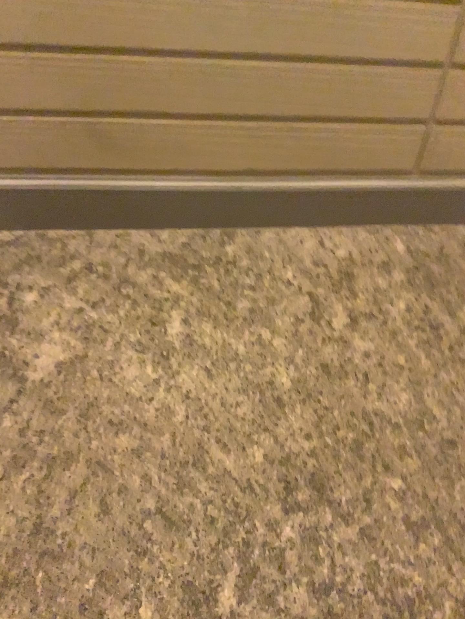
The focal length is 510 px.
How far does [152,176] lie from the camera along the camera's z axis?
9.45 feet

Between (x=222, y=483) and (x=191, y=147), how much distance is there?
6.02ft

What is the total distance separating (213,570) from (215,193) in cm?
206

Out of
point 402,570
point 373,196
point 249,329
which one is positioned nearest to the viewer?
point 402,570

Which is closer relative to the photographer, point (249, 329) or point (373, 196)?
point (249, 329)

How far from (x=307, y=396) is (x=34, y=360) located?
3.72ft

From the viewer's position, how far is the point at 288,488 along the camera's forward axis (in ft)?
5.67

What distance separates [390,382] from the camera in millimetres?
2188

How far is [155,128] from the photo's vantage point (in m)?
2.74

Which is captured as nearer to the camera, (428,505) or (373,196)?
(428,505)

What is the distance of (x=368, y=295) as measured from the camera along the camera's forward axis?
271 centimetres

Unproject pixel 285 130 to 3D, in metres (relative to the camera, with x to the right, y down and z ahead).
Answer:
(0.30, -0.95, 2.84)

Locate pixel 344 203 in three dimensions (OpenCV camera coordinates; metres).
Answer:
(0.68, -0.61, 3.13)

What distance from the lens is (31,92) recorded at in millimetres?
2537

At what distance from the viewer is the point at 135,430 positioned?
1875mm

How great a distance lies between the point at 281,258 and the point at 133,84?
120 centimetres

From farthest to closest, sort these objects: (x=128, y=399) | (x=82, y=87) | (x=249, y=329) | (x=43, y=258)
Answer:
(x=43, y=258)
(x=82, y=87)
(x=249, y=329)
(x=128, y=399)

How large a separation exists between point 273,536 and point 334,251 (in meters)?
1.83

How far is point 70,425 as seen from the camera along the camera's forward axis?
1.87 m

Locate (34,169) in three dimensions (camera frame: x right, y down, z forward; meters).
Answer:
(-1.06, -0.72, 2.77)

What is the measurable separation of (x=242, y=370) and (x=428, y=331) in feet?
3.20

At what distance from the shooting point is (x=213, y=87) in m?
2.65

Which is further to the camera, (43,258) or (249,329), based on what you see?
(43,258)
